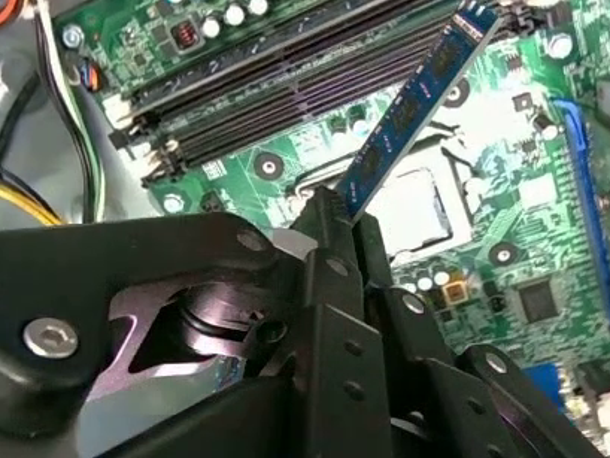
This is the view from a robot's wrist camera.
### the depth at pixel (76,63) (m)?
0.21 meters, roughly.

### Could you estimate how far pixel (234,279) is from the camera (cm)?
It's about 11 centimeters away.

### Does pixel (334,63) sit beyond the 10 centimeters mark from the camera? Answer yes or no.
yes

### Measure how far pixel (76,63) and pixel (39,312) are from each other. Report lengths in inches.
Roughly 6 inches.

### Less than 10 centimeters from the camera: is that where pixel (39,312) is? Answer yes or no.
yes

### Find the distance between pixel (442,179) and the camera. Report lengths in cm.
23 centimeters or so.

